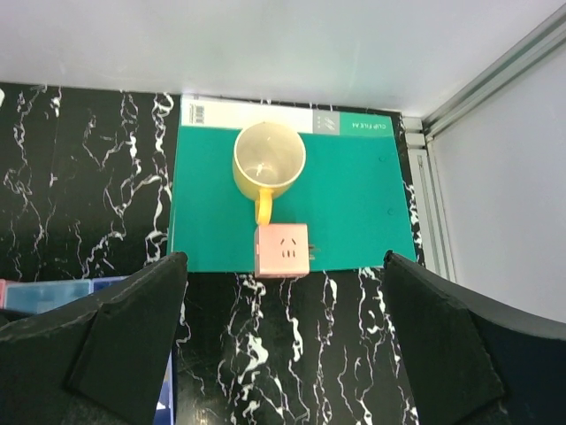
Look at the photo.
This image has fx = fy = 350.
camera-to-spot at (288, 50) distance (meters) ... 0.42
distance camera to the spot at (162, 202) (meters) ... 0.45
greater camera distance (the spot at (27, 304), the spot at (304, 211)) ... spot at (304, 211)
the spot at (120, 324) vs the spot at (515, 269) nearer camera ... spot at (120, 324)
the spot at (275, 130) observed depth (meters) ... 0.41
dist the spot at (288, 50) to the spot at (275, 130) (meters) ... 0.10
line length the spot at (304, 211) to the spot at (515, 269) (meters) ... 0.29
